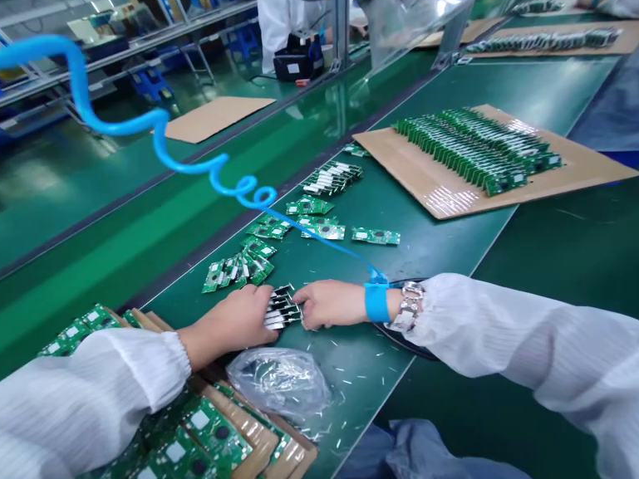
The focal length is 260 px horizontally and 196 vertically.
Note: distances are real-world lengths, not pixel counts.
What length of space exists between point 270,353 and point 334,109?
3.991 feet

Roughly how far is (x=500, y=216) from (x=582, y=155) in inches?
8.21

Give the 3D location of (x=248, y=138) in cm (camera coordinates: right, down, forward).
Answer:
(-20.6, -37.3, 74.0)

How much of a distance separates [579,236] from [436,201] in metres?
1.78

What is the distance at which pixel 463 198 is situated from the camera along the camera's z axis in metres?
0.47

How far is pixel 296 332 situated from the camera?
32.7 cm

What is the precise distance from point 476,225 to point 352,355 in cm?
32.0

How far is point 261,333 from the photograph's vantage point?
27.8 centimetres

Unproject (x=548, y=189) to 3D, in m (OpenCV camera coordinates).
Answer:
(0.355, -0.102, 0.497)

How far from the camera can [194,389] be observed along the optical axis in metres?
0.24

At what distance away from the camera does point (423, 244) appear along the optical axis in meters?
0.43

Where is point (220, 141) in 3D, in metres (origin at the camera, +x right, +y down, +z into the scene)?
(-0.288, -0.373, 0.744)

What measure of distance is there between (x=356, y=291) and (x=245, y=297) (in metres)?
0.13

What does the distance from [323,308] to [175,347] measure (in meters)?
0.15

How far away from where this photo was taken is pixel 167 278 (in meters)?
0.41

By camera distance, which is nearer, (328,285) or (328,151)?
(328,285)

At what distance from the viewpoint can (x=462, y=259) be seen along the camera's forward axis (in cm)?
41.3

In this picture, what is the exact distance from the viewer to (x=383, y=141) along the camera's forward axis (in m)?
0.61

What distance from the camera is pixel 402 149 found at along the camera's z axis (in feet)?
1.92
